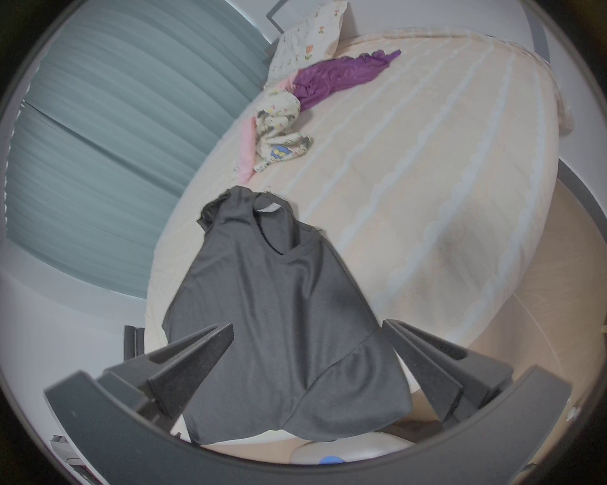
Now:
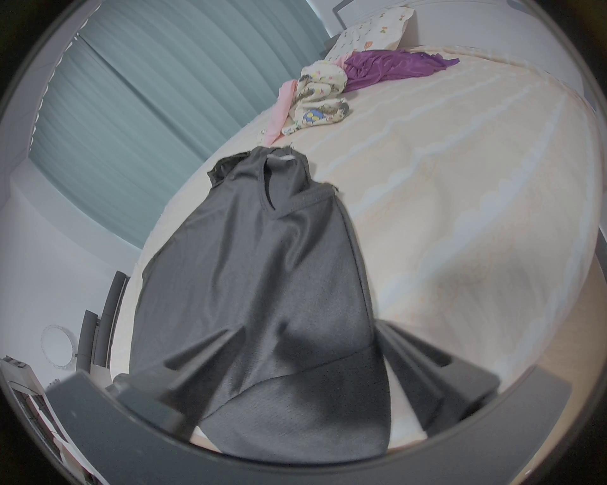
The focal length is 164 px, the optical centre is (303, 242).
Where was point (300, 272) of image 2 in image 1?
[316, 298]
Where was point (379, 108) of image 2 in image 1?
[336, 135]
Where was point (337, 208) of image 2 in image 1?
[327, 247]
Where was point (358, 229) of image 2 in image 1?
[346, 261]
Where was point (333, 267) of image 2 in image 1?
[337, 291]
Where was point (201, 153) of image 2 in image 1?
[173, 189]
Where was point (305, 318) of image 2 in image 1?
[329, 326]
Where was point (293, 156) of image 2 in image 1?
[278, 204]
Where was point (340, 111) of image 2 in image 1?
[302, 145]
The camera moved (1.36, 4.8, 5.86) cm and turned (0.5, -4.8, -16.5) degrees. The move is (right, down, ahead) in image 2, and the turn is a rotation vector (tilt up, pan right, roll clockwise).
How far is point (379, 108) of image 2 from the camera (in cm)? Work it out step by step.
In image 1: (336, 135)
Lens distortion: too large to triangulate
Depth ≈ 20.2 cm
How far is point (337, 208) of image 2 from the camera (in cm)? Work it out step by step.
In image 1: (327, 247)
Lens distortion: small
With the camera's turn undone = (327, 247) rotated by (-0.5, 4.8, 16.5) degrees = (338, 257)
Disparity in y = 257 − 208 = 49 px
Pixels from centre = 257 − 242 = 15 px
Depth = (focal length × move down − pixels from centre × move ahead) ÷ disparity = (164 × 4.8 − 15 × 5.86) ÷ 49 = (787.2 − 87.9) ÷ 49 = 699.3 ÷ 49 = 14.3 cm
